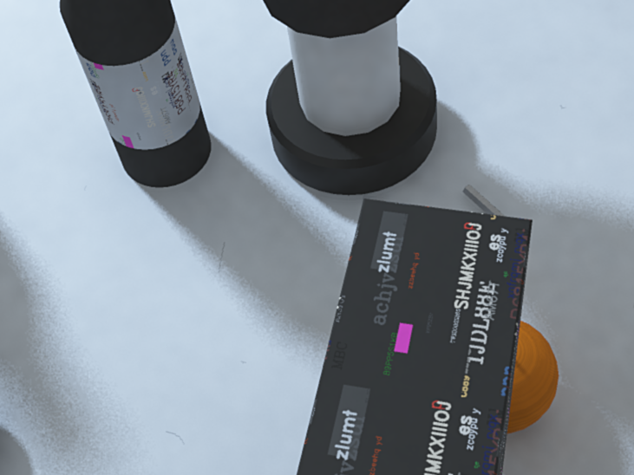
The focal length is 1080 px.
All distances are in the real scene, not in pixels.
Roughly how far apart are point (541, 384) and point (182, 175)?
270 millimetres

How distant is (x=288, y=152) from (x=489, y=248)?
335 mm

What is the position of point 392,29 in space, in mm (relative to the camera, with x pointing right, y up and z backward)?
(42, 117, -605)

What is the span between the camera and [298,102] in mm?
673

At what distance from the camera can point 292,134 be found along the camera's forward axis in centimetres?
65.9

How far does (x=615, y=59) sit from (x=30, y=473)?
448mm

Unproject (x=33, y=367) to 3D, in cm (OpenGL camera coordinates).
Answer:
(-16.5, -7.6, -62.8)

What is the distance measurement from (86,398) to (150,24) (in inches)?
8.38

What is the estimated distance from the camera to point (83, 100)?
74.0 centimetres

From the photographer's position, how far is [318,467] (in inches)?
11.91

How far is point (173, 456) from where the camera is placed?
589 mm

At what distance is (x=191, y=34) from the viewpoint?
764 mm

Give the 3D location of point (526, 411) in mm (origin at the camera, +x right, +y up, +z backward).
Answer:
(104, -87, -541)

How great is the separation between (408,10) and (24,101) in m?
0.274

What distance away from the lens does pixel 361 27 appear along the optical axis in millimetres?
561

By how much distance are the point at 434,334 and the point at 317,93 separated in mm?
329

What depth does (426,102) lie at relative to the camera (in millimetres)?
663

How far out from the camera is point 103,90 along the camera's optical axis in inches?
24.35
